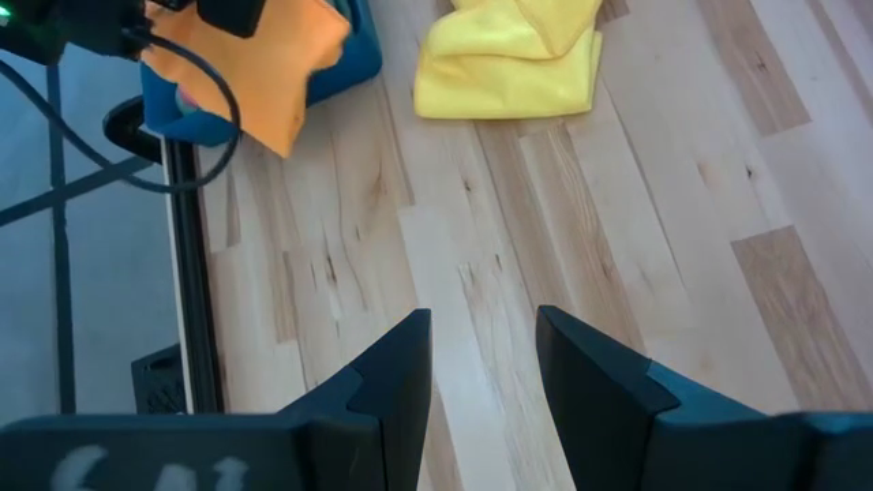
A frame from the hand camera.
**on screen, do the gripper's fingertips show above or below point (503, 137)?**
In the image, the gripper's fingertips are below point (503, 137).

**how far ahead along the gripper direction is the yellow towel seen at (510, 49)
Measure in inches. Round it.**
13 in or so.

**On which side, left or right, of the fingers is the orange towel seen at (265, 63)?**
The orange towel seen at (265, 63)? left.

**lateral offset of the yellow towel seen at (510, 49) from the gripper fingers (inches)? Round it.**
2 in right, more or less.

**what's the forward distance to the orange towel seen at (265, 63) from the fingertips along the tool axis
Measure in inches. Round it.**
I'd say 12 in.

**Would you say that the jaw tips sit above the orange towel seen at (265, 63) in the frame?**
No.

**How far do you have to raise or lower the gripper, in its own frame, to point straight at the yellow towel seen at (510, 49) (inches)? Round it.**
Move 4 in up.

